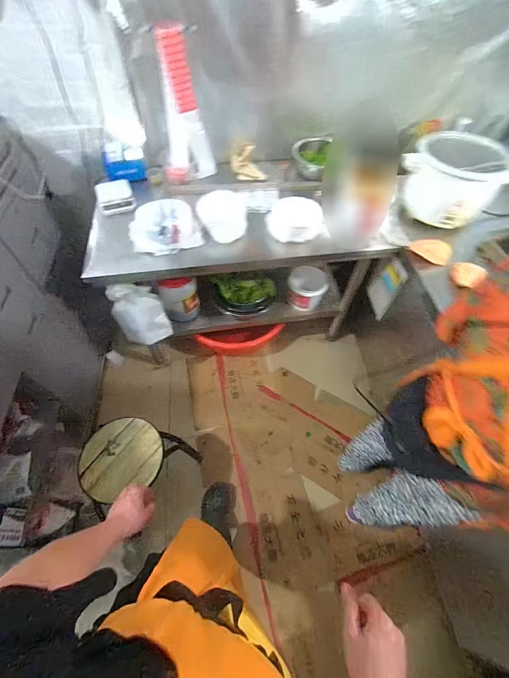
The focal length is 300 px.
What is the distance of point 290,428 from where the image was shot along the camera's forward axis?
1529 millimetres

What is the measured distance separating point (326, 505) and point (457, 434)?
892 mm

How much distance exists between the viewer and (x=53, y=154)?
3.826 feet

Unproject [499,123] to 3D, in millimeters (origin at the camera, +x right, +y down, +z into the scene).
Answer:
(1096, -966, 1351)

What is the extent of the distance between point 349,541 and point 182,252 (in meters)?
1.361

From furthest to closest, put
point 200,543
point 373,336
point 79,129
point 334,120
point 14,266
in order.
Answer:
point 373,336 → point 334,120 → point 79,129 → point 14,266 → point 200,543

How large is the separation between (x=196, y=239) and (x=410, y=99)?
1.023m

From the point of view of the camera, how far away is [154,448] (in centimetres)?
105.9

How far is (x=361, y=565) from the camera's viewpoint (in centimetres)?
120.8

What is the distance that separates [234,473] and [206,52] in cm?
167.0

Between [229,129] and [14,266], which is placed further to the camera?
[229,129]

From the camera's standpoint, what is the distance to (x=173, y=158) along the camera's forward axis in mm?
1244

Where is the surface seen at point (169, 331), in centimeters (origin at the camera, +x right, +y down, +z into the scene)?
(-39.4, -3.4, 139.2)

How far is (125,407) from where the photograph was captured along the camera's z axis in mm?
1555

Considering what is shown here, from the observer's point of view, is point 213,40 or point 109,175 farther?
point 109,175

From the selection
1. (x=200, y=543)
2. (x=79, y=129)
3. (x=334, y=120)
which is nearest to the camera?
(x=200, y=543)

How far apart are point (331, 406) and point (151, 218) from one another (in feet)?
4.114

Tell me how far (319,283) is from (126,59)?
1103 millimetres

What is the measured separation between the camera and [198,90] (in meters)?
1.154

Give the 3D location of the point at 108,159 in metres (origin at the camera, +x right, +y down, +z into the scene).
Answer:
(-0.599, -0.740, 1.240)

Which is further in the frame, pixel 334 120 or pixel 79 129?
pixel 334 120

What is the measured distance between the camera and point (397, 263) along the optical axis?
1.211 meters

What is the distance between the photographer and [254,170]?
129.0cm
